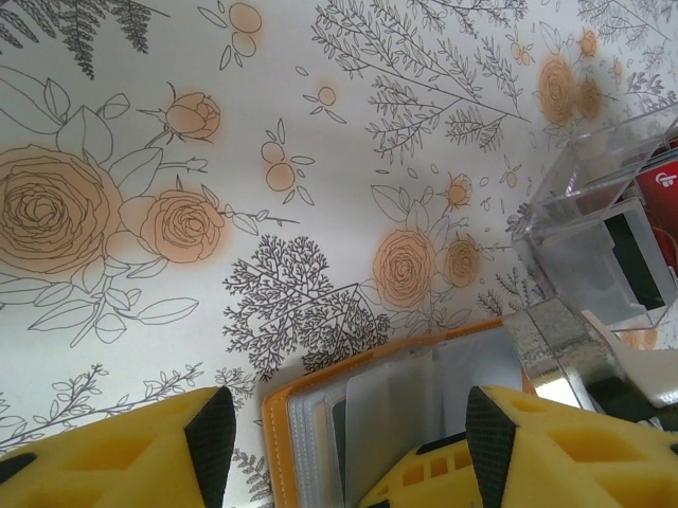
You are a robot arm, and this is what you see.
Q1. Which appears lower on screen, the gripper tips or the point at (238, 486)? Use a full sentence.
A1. The point at (238, 486) is lower in the photo.

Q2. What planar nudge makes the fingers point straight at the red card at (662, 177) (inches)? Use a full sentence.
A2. Aligning the claw with the red card at (662, 177) in the gripper frame takes 6.9 in right and 0.4 in up.

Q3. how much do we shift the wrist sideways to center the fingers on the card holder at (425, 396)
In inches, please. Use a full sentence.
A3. The left/right displacement of the card holder at (425, 396) relative to the tool tip is 1.5 in right.

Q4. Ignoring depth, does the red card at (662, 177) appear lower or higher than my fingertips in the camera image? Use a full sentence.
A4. The red card at (662, 177) is higher in the camera image.

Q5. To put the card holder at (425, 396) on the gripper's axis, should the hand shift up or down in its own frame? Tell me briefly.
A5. Move down.

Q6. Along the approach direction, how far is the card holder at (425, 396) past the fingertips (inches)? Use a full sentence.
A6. The forward offset of the card holder at (425, 396) from the gripper's fingertips along the gripper's pointing direction is 3.0 in.

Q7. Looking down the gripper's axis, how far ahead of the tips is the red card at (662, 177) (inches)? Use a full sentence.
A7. Along the gripper's pointing direction, the red card at (662, 177) lies ahead of the fingertips by 6.1 in.

